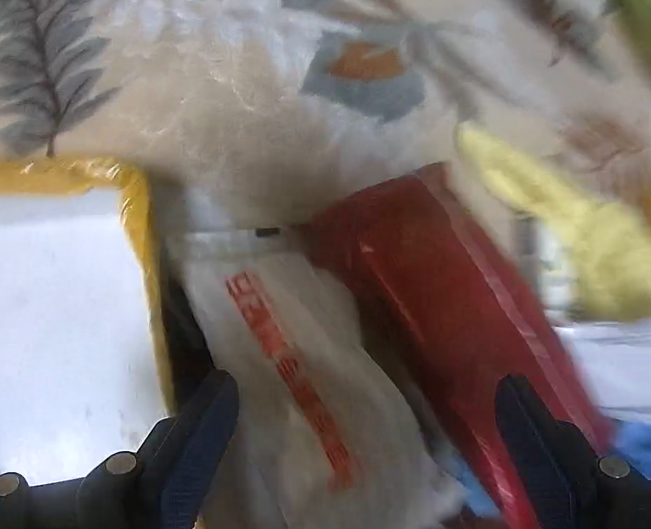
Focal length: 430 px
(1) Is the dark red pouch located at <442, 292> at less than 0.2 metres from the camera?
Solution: Yes.
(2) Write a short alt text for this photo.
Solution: Two black gripper fingers reach toward a jumble of plastic-wrapped packages beside a patterned surface.
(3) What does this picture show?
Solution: A blurry close view from above a gripper shows several wrapped packages, including a white one with red lettering and a dark red one, lying near a leaf-patterned covering.
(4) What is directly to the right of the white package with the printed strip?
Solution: A dark red package
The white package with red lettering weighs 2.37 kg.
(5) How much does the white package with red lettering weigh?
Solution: The white package with red lettering weighs 2.37 kg.
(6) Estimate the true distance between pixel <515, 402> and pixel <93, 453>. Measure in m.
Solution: 0.139
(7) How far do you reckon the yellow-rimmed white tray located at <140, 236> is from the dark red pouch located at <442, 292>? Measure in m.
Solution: 0.106
